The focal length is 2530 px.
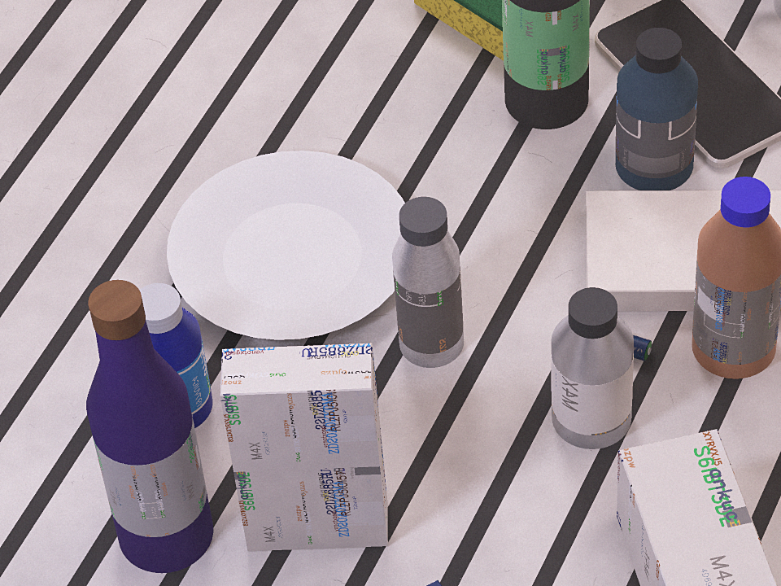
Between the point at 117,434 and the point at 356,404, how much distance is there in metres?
0.14

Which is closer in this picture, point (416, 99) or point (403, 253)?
point (403, 253)

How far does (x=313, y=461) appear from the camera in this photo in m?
1.50

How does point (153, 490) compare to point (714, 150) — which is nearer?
point (153, 490)

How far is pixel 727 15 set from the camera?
1855mm

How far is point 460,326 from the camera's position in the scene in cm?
164.9

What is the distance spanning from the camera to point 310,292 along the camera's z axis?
1704 mm

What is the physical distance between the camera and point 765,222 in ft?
5.10

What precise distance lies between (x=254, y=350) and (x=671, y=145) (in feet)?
1.26

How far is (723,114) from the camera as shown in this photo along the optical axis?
178.1 cm

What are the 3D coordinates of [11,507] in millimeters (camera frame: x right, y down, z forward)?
(-241, 136, 1610)

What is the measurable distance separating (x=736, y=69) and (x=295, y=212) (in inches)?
13.15

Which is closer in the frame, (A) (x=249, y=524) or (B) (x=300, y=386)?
(B) (x=300, y=386)

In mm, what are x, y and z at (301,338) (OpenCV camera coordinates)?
(-59, 31, 1684)

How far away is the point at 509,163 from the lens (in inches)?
69.83

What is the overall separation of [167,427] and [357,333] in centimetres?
24.7

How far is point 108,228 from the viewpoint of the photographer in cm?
175.6
